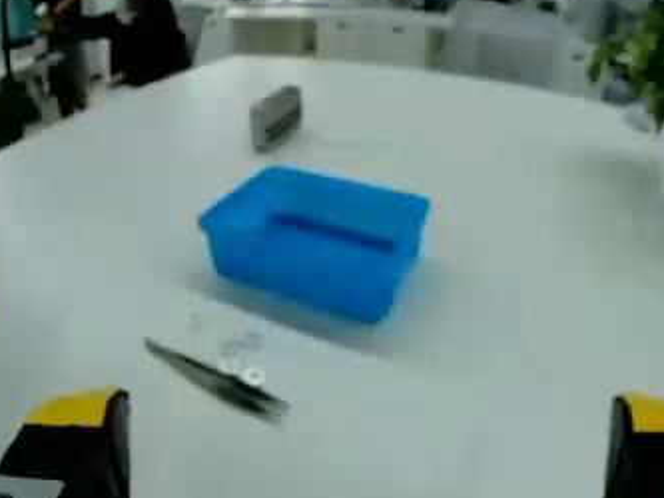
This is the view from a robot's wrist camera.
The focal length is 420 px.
the tweezers located at (x=216, y=375) distance from lens (centimetres) = 27.9
range to pixel (x=515, y=212) (centimetres) = 45.0
pixel (x=545, y=236) z distance from camera (centimetres) = 41.1
pixel (x=250, y=281) camera depth (centimetres) = 35.5
pixel (x=182, y=88) compared to pixel (x=431, y=279), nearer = pixel (x=431, y=279)
sensor-to-pixel (x=10, y=299) distance (centimetres) = 31.9
